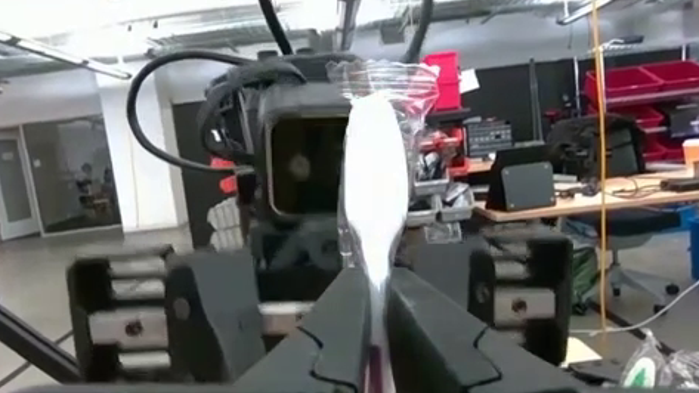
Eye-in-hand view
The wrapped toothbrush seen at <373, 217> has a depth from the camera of 0.11 meters.
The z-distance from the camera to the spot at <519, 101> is 4.66 meters.
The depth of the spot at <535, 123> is 4.66 meters.
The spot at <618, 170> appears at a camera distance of 2.81 meters.
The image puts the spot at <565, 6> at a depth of 4.87 meters.
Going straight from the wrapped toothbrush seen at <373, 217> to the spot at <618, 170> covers 3.12 meters.
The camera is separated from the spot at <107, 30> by 4.64 meters.
